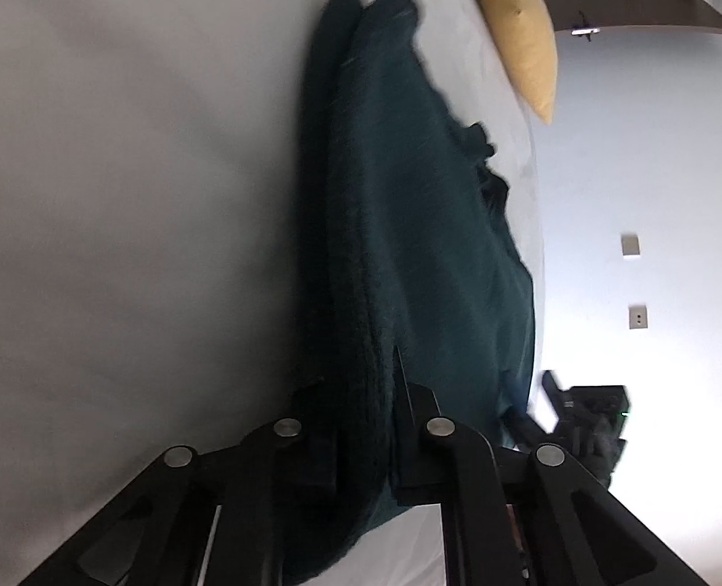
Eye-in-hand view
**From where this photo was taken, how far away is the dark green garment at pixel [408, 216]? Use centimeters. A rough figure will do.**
Approximately 16 centimeters.

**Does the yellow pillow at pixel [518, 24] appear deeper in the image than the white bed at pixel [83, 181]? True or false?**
True.

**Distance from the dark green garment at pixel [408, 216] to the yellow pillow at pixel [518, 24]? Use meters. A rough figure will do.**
Approximately 0.59 meters.

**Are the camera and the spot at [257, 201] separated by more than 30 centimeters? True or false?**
False.

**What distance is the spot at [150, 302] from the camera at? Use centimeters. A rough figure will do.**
Approximately 8 centimeters.

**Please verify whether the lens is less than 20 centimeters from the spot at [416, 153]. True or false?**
True.

